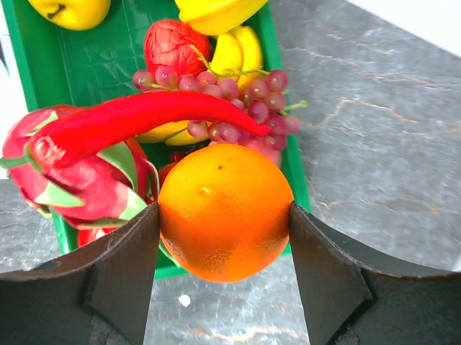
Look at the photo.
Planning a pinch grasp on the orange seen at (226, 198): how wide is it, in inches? 2.6
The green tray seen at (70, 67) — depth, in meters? 0.323
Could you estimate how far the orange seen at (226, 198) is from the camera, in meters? 0.129
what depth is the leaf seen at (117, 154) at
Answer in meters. 0.204
